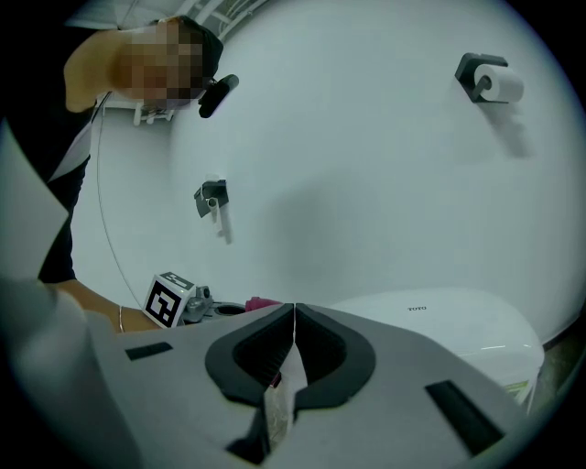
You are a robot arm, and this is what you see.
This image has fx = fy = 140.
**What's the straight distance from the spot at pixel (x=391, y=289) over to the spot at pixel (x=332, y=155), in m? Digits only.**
0.407

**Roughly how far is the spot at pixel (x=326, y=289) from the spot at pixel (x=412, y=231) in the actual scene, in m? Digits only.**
0.305

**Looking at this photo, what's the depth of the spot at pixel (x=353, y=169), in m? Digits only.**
0.324

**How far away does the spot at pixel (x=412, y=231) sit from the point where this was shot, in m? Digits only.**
0.276

